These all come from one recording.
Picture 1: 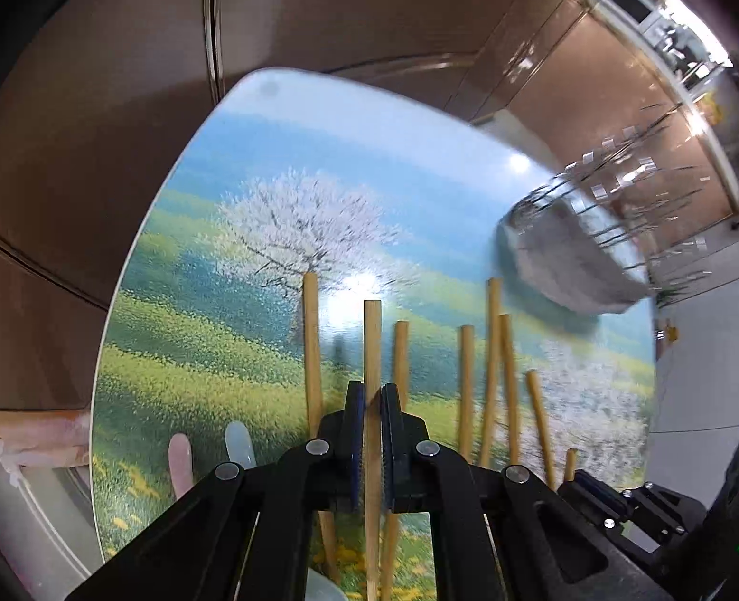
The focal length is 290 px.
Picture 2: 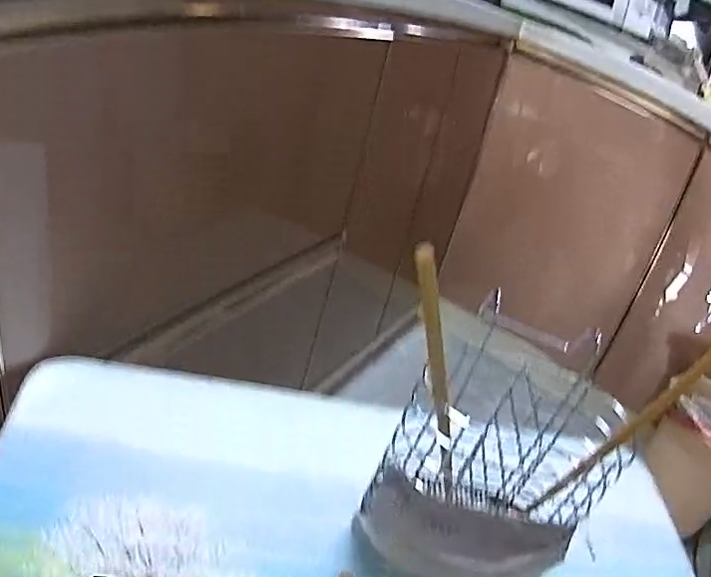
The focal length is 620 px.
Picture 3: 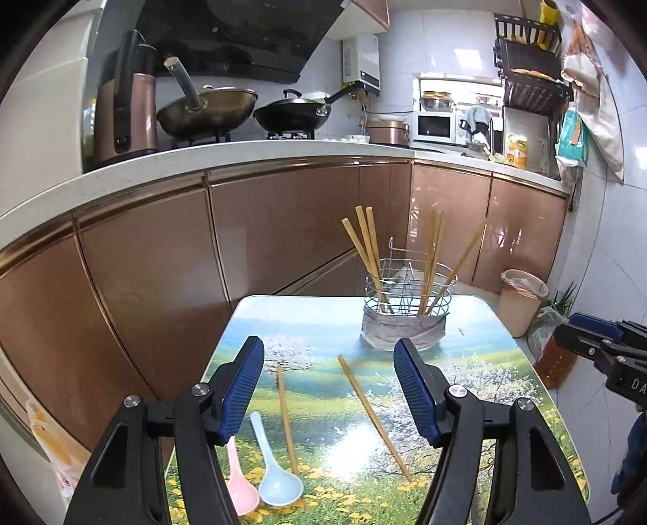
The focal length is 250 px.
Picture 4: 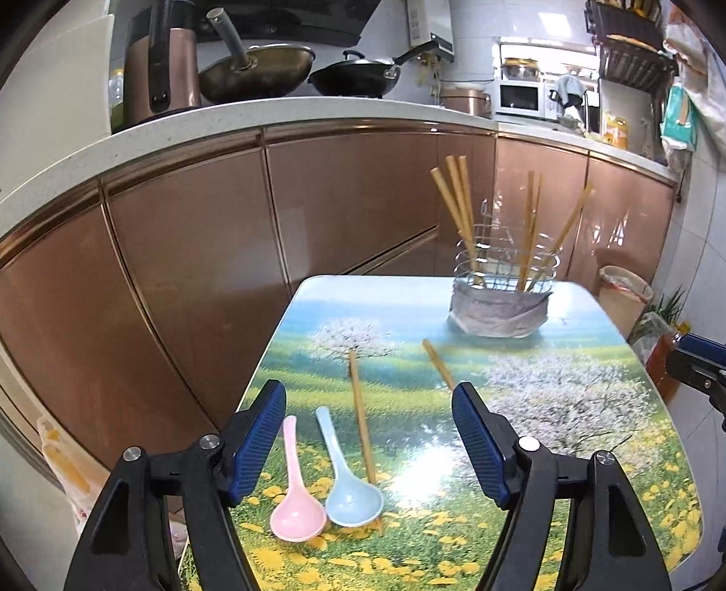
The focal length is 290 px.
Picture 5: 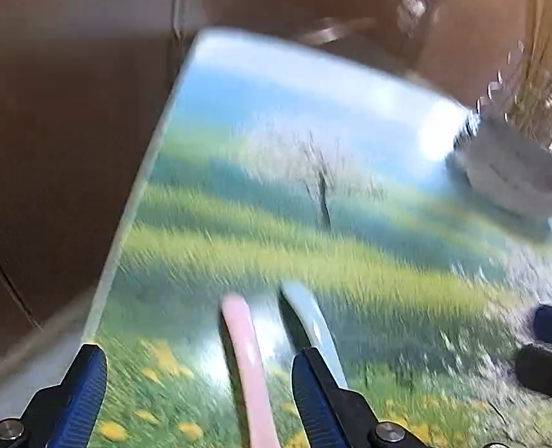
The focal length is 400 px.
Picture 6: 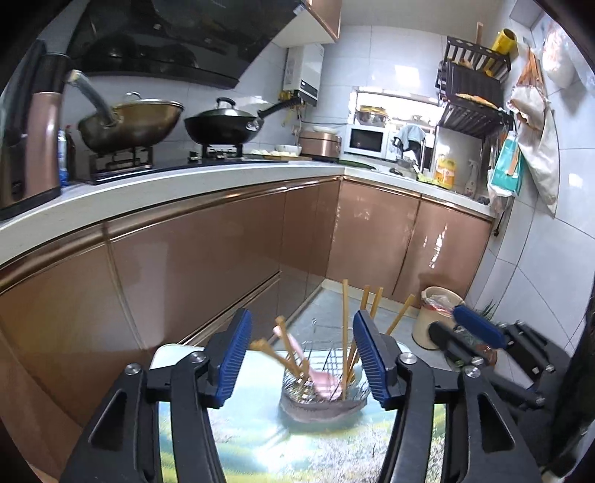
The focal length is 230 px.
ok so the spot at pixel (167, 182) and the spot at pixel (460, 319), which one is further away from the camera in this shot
The spot at pixel (167, 182) is deeper.
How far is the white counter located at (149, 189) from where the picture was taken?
Looks like 30.2 centimetres.
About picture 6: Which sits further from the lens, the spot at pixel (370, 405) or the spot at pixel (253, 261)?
It's the spot at pixel (253, 261).
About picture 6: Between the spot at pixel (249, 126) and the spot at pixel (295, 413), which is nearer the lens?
The spot at pixel (295, 413) sits closer.
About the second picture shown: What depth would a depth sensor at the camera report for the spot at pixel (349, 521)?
The camera is 41.2 centimetres from the spot at pixel (349, 521).
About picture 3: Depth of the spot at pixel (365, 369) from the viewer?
I'd say 37.7 centimetres.
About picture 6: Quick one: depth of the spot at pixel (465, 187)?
Estimated at 126.8 centimetres.
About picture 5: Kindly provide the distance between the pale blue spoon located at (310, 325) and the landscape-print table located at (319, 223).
It's about 7.7 centimetres.
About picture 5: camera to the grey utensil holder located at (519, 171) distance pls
The depth is 28.7 centimetres.
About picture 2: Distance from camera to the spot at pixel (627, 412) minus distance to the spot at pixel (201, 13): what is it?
Something like 88.4 centimetres.
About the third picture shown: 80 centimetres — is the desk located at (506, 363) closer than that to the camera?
Yes.
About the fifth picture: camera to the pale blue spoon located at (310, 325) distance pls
Maybe 20.1 centimetres.
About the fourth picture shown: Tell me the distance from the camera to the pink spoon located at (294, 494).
20.7 centimetres, roughly.
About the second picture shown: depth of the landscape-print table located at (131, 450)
Approximately 40.9 centimetres.
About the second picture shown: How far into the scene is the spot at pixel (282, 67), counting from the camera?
The spot at pixel (282, 67) sits about 59.8 centimetres away.
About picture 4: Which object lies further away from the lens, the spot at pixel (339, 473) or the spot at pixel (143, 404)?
The spot at pixel (143, 404) is further away.
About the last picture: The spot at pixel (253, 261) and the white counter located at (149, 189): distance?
It comes to 39.9 centimetres.
